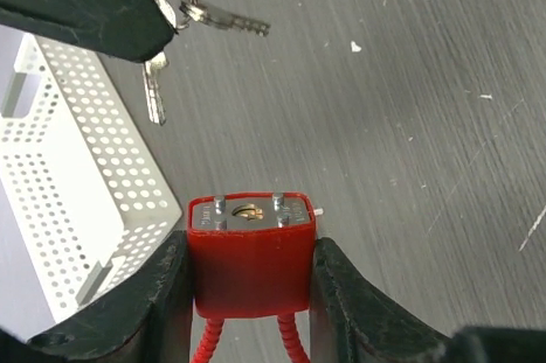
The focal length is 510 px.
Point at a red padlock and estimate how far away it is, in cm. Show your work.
Position in the image: (249, 228)
Edge pixels: (250, 192), (254, 317)
Size in the image = sqrt((254 - 250)^2 + (317 - 192)^2) = 125 px
Physical size ≈ 3.3 cm
Distance from the camera = focal length * physical size / size in the image = 510 * 3.3 / 125 = 13.5 cm
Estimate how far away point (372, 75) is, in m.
0.372
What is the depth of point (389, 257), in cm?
37.4
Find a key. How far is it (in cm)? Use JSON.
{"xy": [201, 11], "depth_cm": 12.9}
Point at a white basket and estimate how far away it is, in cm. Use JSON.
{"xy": [84, 195], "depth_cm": 68.3}
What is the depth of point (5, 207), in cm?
70.3
